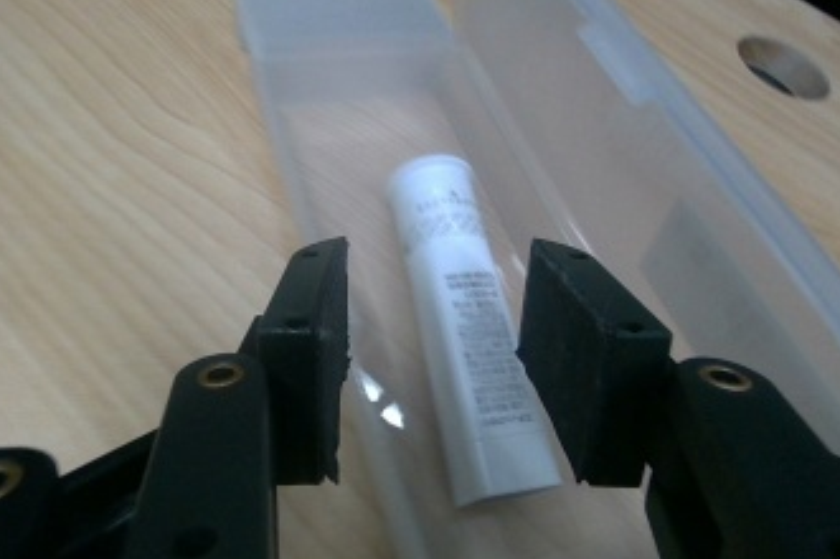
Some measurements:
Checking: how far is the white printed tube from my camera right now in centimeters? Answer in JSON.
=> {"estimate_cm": 12.6}
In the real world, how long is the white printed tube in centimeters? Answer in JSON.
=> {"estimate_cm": 9.5}
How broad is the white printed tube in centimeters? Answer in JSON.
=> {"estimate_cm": 2.3}
